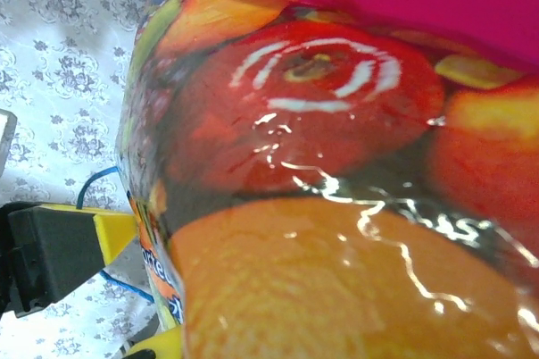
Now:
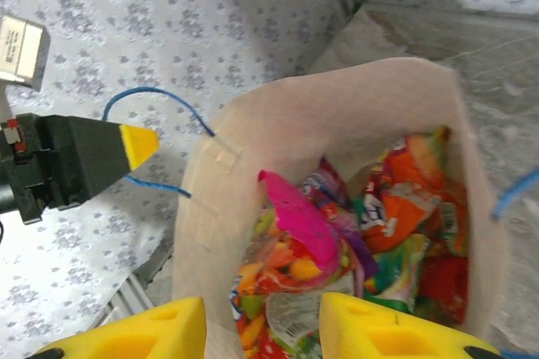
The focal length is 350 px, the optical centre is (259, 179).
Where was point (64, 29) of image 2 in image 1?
[63, 90]
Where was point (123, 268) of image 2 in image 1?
[117, 336]
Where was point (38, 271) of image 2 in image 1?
[21, 343]
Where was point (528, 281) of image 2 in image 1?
out of view
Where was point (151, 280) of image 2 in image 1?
hidden
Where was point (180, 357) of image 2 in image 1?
on the gripper
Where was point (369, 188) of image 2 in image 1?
hidden
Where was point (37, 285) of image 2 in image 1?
out of view
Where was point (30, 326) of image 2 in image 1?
out of view
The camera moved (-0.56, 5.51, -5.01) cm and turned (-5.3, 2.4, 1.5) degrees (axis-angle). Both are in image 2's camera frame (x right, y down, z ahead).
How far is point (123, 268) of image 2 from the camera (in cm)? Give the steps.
Match in image 1: (117, 336)
Lens distortion: small
Corrected for the turn = (117, 336) rotated by (5.3, -2.4, -1.5) degrees = (109, 305)
Disparity in y = 305 - 268 = 37 px
Pixels from centre = 305 - 179 = 126 px
Depth = (focal length × move down - pixels from centre × move ahead) / disparity = (350 × 5.51 - 126 × (-5.01)) / 37 = (1928.5 - (-631.26)) / 37 = 2559.76 / 37 = 69.2 cm
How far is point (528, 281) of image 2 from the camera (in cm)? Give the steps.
Match in image 1: out of view, so can't triangulate
Estimated depth ≈ 38.1 cm
